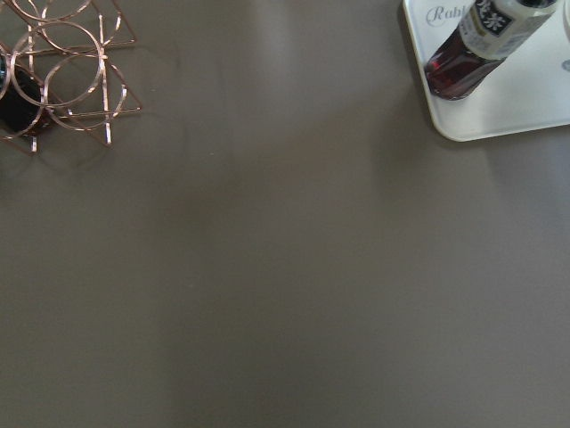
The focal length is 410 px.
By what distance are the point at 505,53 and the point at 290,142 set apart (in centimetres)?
24.0

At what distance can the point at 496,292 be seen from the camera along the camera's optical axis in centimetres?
48.0

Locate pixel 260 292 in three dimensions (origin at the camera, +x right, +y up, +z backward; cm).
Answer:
(-2.8, -8.6, -47.1)

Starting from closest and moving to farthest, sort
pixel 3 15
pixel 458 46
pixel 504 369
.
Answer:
pixel 458 46 → pixel 504 369 → pixel 3 15

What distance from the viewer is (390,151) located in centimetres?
50.2

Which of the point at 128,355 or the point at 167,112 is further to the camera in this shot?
the point at 167,112

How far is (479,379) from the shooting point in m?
0.464

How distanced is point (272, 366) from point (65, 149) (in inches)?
13.71

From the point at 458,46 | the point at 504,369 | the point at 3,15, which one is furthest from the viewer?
the point at 3,15

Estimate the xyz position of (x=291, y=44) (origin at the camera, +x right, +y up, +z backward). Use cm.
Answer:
(0.8, 21.6, -52.0)

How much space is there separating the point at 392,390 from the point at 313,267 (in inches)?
6.32

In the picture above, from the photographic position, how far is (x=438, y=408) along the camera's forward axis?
457 millimetres

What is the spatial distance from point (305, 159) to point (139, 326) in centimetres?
26.9

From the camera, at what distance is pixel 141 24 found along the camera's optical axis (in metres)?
0.517

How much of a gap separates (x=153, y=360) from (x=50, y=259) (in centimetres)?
16.4

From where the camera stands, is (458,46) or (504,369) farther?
(504,369)

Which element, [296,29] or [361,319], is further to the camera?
[296,29]

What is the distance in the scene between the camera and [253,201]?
0.487 metres

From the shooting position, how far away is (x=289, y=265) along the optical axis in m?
0.477

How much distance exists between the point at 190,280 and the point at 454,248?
0.309m

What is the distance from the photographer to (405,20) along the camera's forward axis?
0.531m

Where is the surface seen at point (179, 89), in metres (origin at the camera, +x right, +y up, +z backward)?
(-0.129, 0.155, -0.505)

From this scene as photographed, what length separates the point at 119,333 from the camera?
458mm
